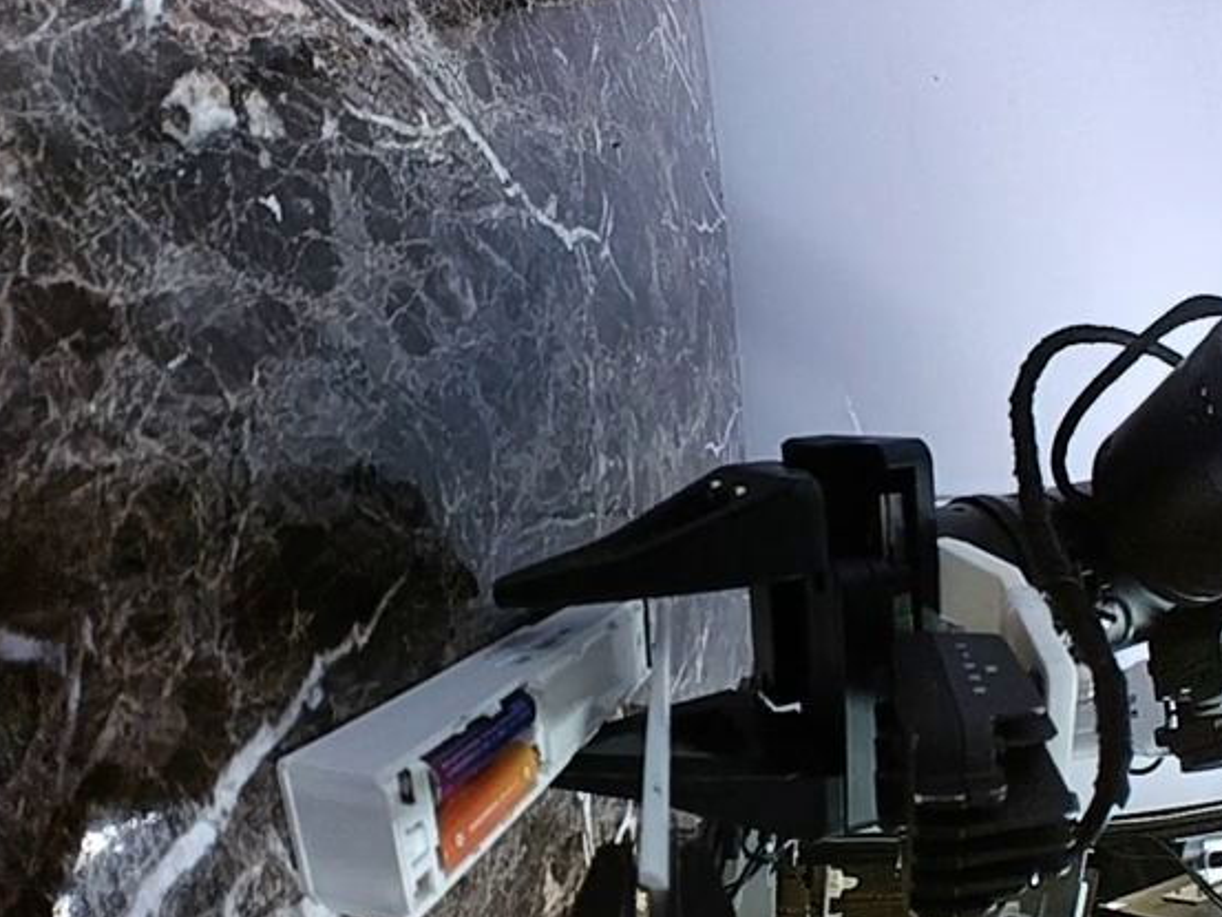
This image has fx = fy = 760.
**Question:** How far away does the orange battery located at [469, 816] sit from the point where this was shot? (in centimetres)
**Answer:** Estimated at 12.1 cm.

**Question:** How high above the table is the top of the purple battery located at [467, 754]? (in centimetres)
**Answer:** It reaches 2.4 cm.

